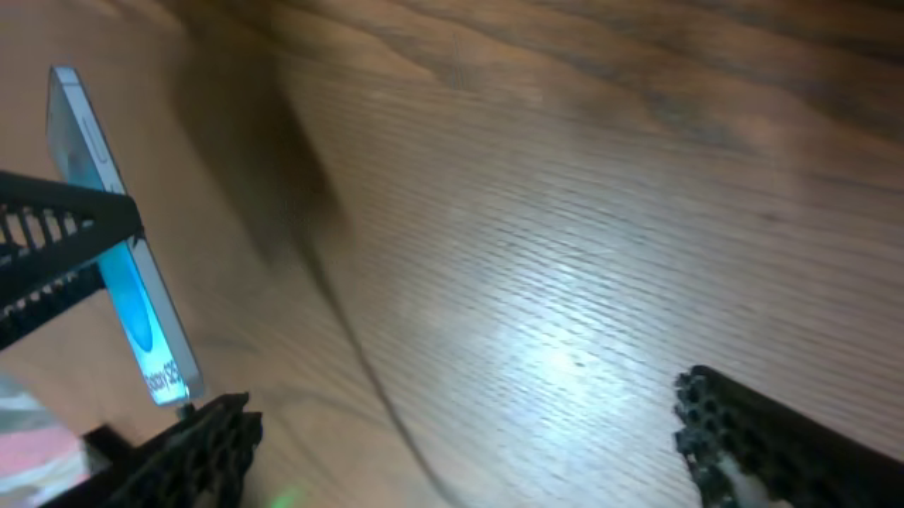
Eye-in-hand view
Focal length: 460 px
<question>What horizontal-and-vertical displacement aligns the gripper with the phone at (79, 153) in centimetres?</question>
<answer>left by 15.1 centimetres / up by 3.1 centimetres</answer>
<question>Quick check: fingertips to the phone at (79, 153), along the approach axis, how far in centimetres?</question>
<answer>~11.2 centimetres</answer>
